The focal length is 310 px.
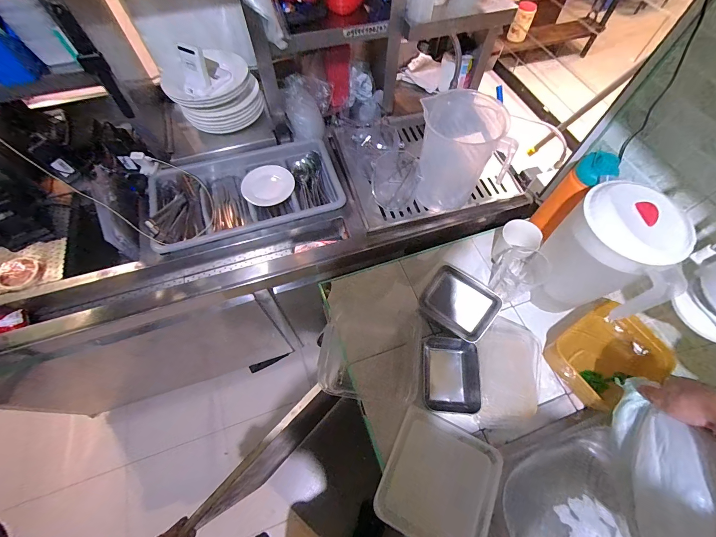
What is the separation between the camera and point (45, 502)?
1.256 metres

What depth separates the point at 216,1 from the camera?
36.41 inches

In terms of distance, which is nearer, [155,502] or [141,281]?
[141,281]

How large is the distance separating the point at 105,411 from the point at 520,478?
1.653 meters

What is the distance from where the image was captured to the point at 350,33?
796 mm

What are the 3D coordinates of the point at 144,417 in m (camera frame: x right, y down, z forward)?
(-0.946, 0.660, 1.370)

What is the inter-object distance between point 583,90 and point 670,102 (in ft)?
7.442

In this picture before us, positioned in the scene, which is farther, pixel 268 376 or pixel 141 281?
pixel 268 376

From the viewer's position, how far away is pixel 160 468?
130.5 centimetres

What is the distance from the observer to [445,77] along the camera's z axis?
42.54 inches

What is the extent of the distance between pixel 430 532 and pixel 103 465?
1.509 metres

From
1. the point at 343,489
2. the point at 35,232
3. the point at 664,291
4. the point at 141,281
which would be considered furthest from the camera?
the point at 343,489

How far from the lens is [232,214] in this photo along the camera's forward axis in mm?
907

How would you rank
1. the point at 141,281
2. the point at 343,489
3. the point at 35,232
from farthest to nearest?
1. the point at 343,489
2. the point at 35,232
3. the point at 141,281

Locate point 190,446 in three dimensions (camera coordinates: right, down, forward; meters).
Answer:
(-0.720, 0.765, 1.330)

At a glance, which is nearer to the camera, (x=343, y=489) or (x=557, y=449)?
(x=557, y=449)

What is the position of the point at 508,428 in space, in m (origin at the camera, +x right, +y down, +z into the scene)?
(0.279, 0.298, 0.576)

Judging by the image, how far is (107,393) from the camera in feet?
4.373

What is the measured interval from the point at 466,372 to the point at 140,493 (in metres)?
1.483

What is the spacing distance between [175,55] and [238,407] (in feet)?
4.264

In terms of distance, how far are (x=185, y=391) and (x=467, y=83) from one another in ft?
5.606

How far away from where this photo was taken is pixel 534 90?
2318 millimetres

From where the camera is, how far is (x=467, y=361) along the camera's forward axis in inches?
24.17
